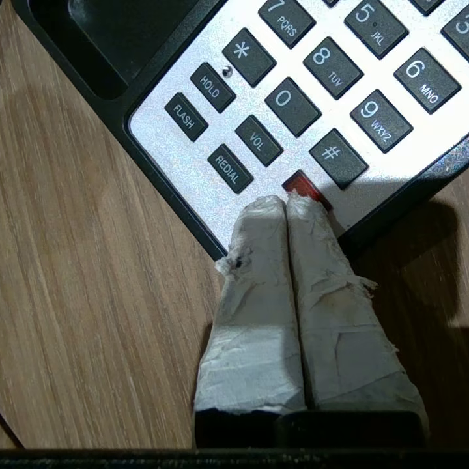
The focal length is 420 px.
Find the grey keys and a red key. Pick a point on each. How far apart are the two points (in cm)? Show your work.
Grey keys: pixel (334, 65), depth ≈ 11.8 cm
Red key: pixel (303, 187), depth ≈ 12.6 cm
Difference across the image ≈ 3.5 cm
Depth difference = 12.6 - 11.8 = 0.8 cm
Total distance = sqrt(difference across the image^2 + depth difference^2) = sqrt(3.5^2 + 0.8^2) = 3.6 cm
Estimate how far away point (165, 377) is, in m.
0.157
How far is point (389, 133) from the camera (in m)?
0.117
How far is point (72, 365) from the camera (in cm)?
16.6
